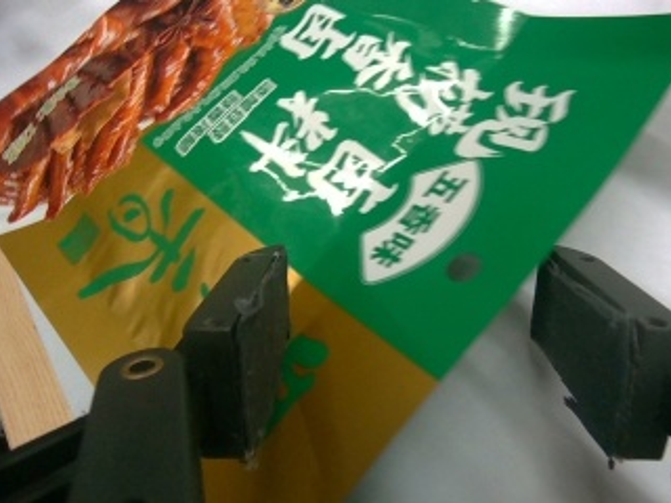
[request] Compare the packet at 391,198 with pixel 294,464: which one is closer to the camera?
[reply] pixel 294,464
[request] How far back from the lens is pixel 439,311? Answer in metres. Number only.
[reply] 0.091
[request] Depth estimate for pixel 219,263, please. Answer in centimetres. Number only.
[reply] 13.1
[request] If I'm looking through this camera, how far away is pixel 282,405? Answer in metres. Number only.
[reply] 0.086
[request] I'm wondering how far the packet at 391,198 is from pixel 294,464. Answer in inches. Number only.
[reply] 2.7
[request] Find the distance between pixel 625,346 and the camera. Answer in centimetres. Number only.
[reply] 6.3
